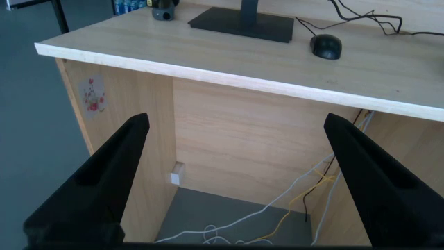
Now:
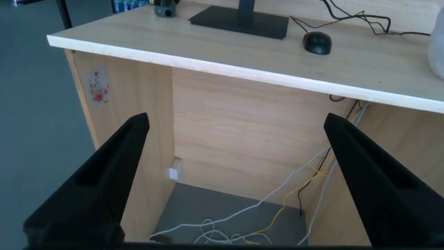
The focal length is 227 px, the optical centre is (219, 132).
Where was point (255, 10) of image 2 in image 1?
[259, 11]
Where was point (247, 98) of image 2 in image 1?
[250, 102]
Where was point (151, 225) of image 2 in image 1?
[153, 232]
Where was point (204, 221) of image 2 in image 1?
[207, 227]
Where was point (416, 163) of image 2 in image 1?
[432, 173]
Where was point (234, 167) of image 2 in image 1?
[237, 172]
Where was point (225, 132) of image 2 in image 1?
[228, 136]
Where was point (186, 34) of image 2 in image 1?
[186, 39]
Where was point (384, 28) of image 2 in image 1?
[395, 28]
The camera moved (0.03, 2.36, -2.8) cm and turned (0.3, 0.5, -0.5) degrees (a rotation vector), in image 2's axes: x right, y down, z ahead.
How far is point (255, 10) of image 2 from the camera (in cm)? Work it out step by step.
Match in image 1: (259, 11)
Lens distortion: small
With the camera's turn undone = (259, 11) rotated by (-0.3, -0.5, 0.5) degrees = (258, 13)
Parallax in x = 258 - 255 = 3 px, too small to triangulate
Depth by eye: about 69.0 cm
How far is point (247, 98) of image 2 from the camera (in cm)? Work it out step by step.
Match in image 1: (250, 102)
Lens distortion: small
With the camera's turn undone = (250, 102) rotated by (-0.3, -0.5, 0.5) degrees = (248, 104)
Parallax in y = 104 - 98 = 6 px, too small to triangulate
Depth by eye: about 85.4 cm
